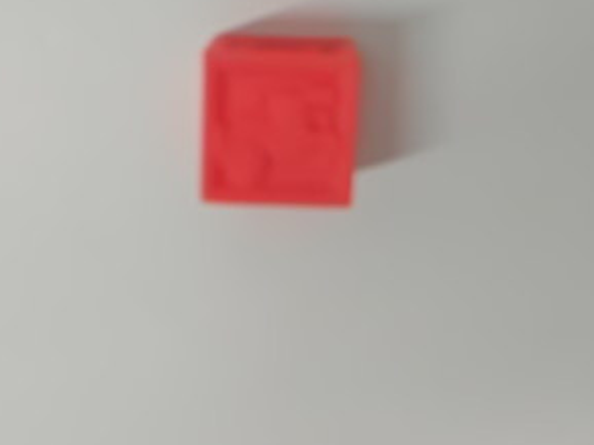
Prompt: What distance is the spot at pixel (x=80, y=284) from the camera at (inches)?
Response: 17 in

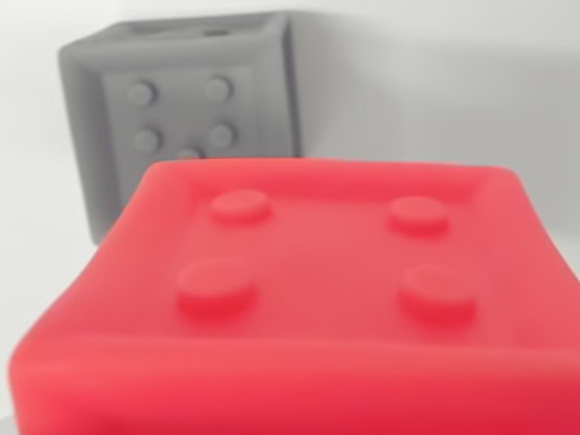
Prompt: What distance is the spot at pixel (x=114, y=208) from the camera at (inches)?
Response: 8 in

